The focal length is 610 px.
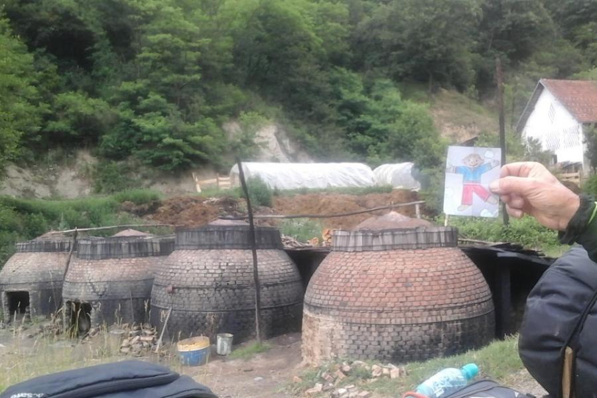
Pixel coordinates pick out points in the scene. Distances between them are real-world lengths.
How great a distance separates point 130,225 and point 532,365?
15181 millimetres

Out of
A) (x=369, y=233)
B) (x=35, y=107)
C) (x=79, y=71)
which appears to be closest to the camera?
(x=369, y=233)

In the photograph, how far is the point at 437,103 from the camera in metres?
46.5

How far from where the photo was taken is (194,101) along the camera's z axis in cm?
3459

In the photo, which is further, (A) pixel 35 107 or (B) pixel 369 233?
(A) pixel 35 107

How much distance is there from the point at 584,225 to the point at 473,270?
7.69 meters

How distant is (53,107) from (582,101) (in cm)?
2848

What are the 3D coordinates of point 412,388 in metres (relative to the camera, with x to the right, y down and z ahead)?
(1.29, 2.15, 6.93)

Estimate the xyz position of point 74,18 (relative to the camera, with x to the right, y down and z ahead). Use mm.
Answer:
(-12393, -10006, 33844)

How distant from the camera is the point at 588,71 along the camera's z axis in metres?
42.9

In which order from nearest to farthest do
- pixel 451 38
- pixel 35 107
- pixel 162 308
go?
pixel 162 308
pixel 35 107
pixel 451 38

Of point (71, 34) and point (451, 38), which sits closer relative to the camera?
point (71, 34)

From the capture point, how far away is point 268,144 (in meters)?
37.1

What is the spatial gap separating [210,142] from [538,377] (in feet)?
105

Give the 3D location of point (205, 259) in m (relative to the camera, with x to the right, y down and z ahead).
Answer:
(-1.73, 1.13, 11.41)

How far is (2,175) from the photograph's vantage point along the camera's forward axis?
76.9 feet

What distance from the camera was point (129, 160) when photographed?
3269 centimetres

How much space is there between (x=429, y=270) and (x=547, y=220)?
6.96m

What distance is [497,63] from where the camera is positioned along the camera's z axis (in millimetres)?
10922

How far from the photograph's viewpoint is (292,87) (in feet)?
136

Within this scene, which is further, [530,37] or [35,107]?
[530,37]

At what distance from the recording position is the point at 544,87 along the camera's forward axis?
35.2 meters

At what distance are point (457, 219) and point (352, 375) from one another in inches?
433
